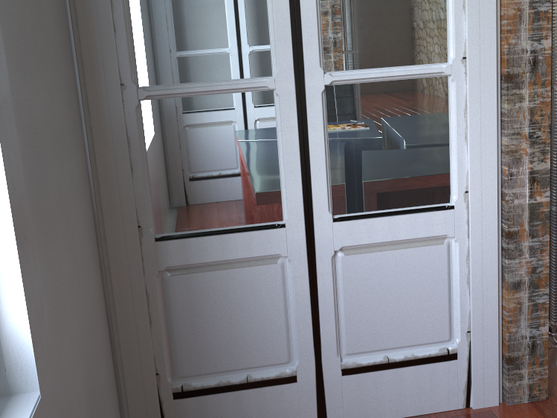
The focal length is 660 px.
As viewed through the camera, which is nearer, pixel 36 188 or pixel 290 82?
pixel 36 188

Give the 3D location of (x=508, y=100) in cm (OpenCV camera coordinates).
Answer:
(72, -34, 201)

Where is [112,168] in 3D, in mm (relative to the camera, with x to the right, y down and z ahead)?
(-484, -121, 1939)

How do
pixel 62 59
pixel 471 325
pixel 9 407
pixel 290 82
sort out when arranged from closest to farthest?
pixel 9 407
pixel 62 59
pixel 290 82
pixel 471 325

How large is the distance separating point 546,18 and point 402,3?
45 centimetres

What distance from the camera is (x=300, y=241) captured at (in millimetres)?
2077

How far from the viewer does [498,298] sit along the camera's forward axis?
2215mm

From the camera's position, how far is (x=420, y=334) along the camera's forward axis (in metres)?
2.23

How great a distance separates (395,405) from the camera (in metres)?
2.27

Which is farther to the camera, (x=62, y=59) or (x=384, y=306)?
(x=384, y=306)

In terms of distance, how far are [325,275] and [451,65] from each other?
2.51ft

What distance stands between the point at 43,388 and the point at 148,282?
2.53ft

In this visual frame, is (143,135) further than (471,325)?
No

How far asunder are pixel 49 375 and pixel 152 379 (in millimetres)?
813

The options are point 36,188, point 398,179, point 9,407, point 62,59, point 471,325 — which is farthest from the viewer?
point 471,325

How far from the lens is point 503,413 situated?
7.43ft

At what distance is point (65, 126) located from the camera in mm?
1698

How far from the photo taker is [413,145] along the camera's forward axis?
2054mm

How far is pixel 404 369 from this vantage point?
2240 millimetres

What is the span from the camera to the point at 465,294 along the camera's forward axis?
219 centimetres

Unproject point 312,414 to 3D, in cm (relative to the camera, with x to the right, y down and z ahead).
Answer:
(11, 68, 224)

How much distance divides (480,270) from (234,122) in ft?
3.09

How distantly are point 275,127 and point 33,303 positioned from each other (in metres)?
0.95
